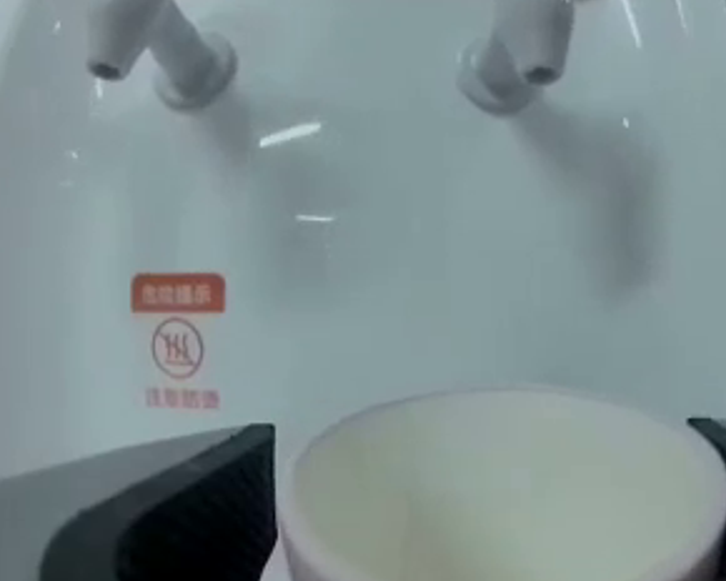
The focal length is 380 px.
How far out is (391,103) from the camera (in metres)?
0.126

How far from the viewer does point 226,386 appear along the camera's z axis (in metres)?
0.138

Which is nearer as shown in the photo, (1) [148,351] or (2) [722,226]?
(2) [722,226]

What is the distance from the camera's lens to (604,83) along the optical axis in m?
0.111

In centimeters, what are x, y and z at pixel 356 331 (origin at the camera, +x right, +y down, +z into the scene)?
(-0.2, 1.4, 13.0)

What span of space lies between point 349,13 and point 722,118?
0.148 meters

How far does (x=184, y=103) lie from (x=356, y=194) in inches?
3.09

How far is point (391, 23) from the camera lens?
0.407ft

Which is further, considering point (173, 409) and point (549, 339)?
point (173, 409)

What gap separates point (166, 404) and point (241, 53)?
0.131 m

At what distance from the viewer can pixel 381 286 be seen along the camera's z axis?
0.420 feet

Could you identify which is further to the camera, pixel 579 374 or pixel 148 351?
pixel 148 351

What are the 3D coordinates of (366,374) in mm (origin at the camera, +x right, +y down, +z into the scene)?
(1, 28, 129)

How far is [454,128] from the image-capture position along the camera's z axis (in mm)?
123

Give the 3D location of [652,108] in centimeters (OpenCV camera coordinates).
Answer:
(10.4, -6.8, 10.3)

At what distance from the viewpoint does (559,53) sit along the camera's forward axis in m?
0.080

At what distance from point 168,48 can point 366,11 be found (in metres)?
0.073

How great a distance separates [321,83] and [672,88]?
134 millimetres

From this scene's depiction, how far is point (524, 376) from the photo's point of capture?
0.120 m

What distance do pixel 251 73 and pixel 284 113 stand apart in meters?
0.023

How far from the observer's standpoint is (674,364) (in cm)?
10.3
